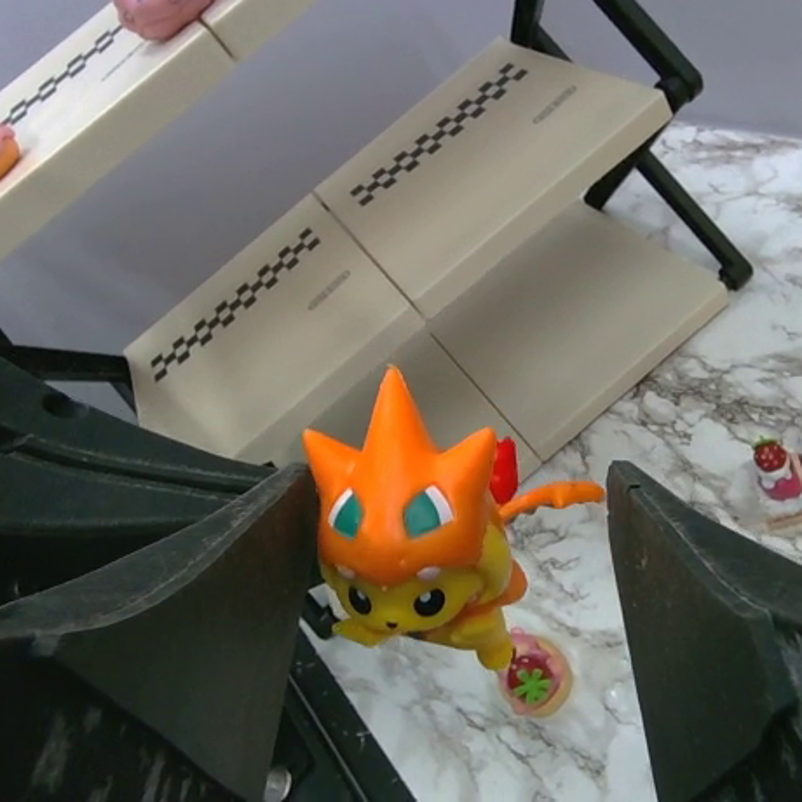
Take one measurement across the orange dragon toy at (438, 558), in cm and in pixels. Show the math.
Actual size ≈ 4.2 cm
Opposite edges: (406, 633), (493, 431)
Size in the image = √((493 - 406)² + (633 - 431)²) = 220 px
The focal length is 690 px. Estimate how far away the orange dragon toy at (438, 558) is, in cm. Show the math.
Depth = focal length × actual size / size in the image = 690 × 4.2 / 220 = 13.2 cm
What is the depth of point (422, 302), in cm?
47.0
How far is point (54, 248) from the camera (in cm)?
65.5
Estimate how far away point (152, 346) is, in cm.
61.7
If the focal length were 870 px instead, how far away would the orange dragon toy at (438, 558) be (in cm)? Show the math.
Depth = focal length × actual size / size in the image = 870 × 4.2 / 220 = 16.6 cm
